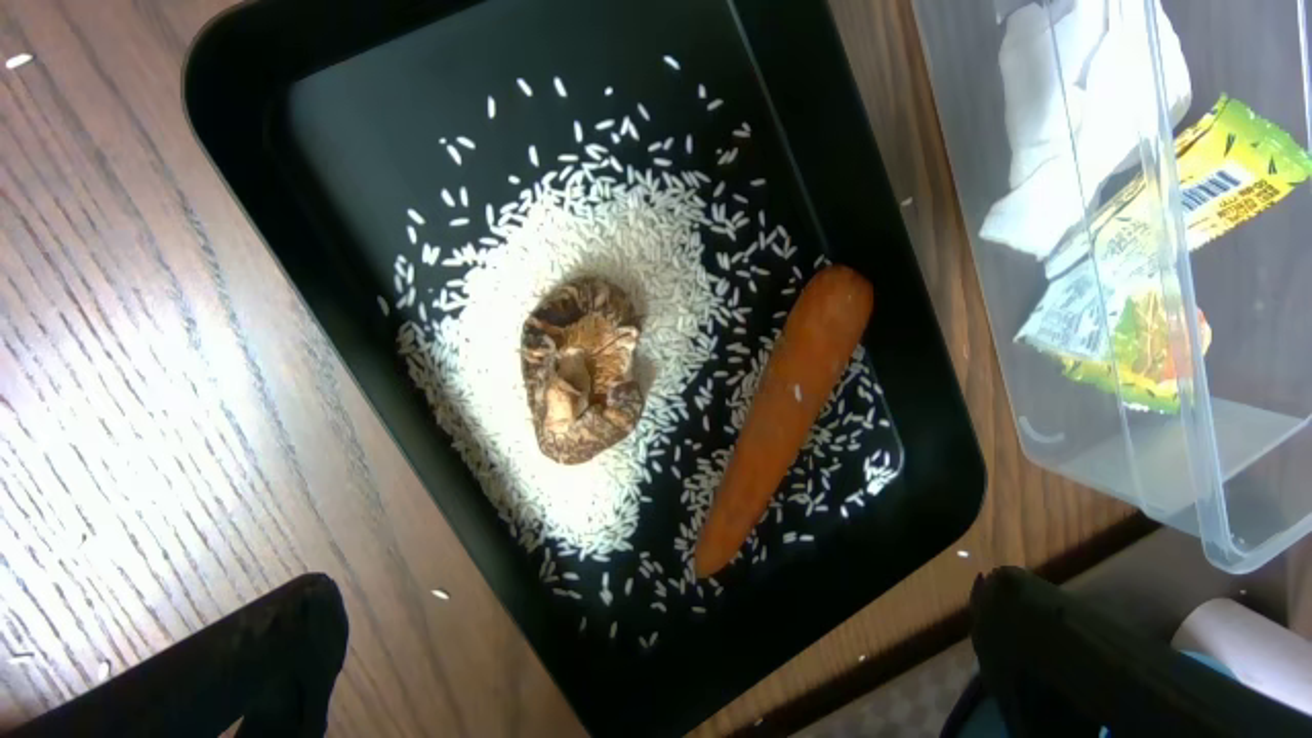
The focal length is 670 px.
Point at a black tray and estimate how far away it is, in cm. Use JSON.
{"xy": [308, 124], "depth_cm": 20.9}
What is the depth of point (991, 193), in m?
0.282
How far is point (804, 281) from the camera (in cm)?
27.4
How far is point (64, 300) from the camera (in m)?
0.200
